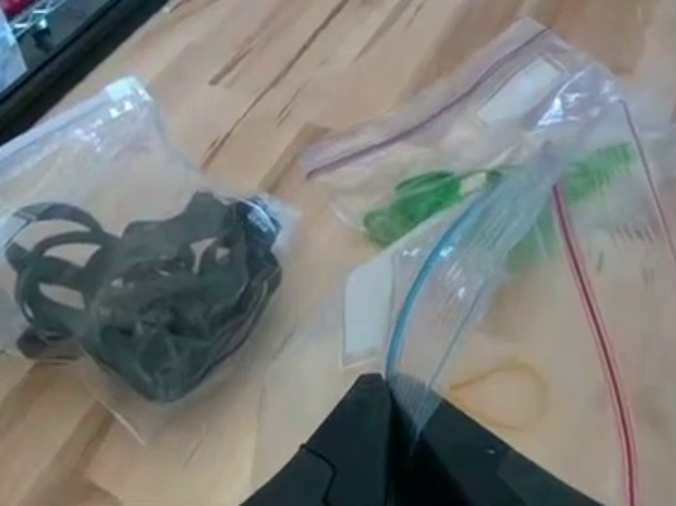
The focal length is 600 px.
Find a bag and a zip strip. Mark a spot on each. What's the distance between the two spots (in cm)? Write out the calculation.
Bag: at (78, 253), depth ≈ 26.6 cm
Zip strip: at (560, 188), depth ≈ 32.0 cm
Gap across the image ≈ 24.1 cm
Depth gap = 32.0 − 26.6 = 5.4 cm
Straight-line distance = √(gap across the image² + depth gap²) = √(24.1² + 5.4²) = 24.7 cm
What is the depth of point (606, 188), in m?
0.318
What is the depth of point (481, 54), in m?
0.398
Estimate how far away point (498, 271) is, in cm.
29.5
